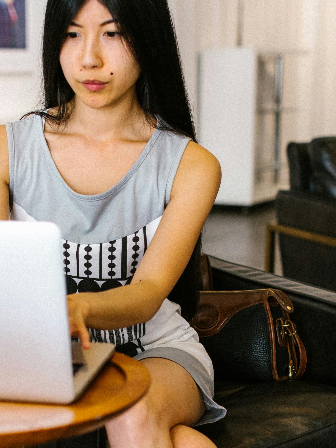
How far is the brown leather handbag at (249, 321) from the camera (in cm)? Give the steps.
Edges: (202, 254), (301, 376)
Actual size ≈ 31.1 cm
Size in the image = √((301 - 202)² + (376 - 254)²) = 157 px
Focal length ≈ 990 px
Distance from the camera = focal length × actual size / size in the image = 990 × 31.1 / 157 = 196.1 cm
